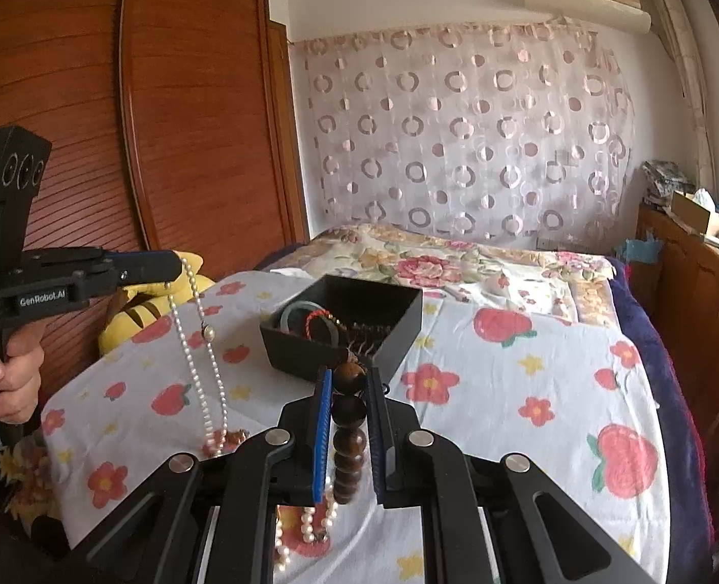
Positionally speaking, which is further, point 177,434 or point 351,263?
point 351,263

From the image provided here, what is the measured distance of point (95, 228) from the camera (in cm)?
64.6

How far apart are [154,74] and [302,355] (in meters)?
1.03

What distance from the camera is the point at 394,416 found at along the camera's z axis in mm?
87

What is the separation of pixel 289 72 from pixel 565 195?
2150mm

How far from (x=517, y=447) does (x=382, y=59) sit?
2.25 meters

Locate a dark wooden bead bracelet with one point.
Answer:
(349, 445)

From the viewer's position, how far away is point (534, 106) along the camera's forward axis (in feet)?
4.75

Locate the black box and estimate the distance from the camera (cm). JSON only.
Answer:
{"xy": [350, 313], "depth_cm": 38.3}

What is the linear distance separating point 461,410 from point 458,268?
98.1 centimetres

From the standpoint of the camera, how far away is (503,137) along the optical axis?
1.64 meters

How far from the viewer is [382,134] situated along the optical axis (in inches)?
76.78

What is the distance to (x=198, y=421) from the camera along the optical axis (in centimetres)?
25.5

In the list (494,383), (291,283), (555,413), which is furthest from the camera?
(291,283)

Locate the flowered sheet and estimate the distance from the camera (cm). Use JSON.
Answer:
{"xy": [528, 379], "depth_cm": 27.1}

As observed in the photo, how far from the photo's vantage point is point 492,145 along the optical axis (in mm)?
1696

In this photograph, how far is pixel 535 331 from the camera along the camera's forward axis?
337mm

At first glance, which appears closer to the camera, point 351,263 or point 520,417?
point 520,417

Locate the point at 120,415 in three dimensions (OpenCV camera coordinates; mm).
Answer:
(-265, 136, 252)

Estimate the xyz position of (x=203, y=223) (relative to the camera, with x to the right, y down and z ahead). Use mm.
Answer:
(-556, -248, 1005)

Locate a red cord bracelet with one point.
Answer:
(317, 321)
